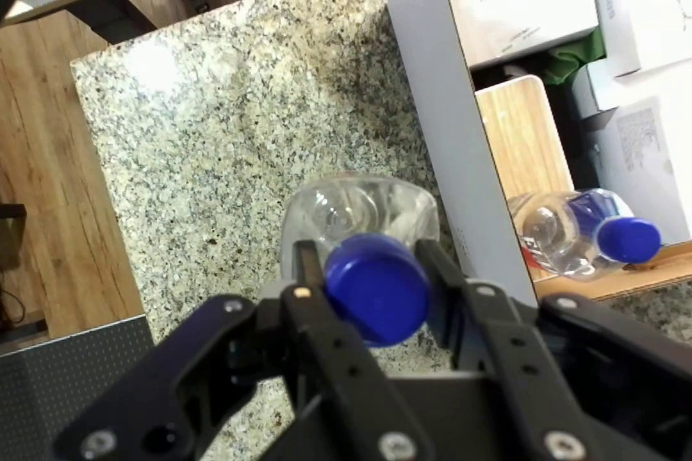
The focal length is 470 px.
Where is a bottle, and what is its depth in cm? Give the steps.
Location: (585, 237)
Opposite edges: (519, 240), (657, 230)
Apparent span = √((657 − 519)² + (240 − 230)²) = 138 px
True span ≈ 11.0 cm
Distance from the camera = focal length × true span ÷ apparent span = 470 × 11.0 ÷ 138 = 37.5 cm
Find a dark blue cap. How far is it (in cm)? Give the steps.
Location: (377, 283)
Opposite edges: (345, 239), (410, 336)
Apparent span = √((410 − 345)² + (336 − 239)²) = 117 px
True span ≈ 3.4 cm
Distance from the camera = focal length × true span ÷ apparent span = 470 × 3.4 ÷ 117 = 13.7 cm
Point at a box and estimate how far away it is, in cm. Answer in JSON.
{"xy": [514, 27], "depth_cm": 45.8}
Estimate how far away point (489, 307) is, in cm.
12.0
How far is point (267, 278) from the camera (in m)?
0.679
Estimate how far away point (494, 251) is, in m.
0.471
